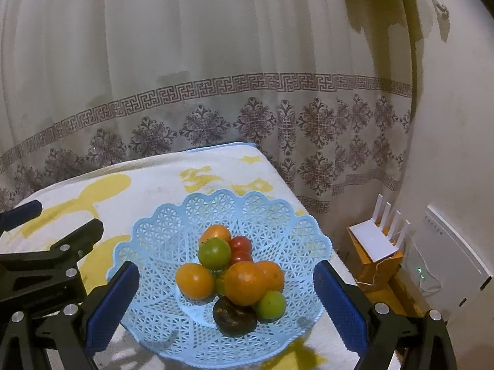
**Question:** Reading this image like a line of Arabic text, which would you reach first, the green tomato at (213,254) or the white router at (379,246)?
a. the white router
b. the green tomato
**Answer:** a.

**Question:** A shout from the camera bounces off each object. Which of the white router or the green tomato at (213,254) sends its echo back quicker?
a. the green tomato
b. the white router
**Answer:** a.

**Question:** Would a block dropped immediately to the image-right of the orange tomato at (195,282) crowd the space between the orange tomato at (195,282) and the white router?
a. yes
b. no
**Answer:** a.

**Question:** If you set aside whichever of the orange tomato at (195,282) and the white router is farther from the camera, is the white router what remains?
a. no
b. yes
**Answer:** a.

